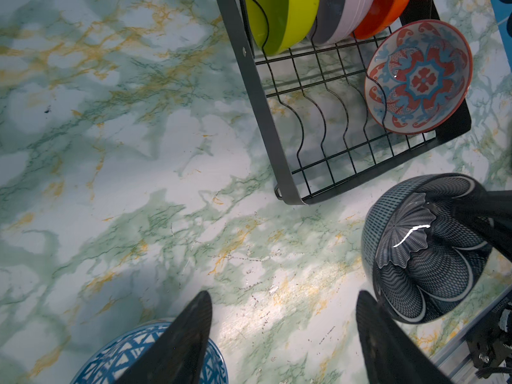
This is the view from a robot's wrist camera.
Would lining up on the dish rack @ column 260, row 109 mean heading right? no
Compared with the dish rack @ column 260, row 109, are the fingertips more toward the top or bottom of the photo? bottom
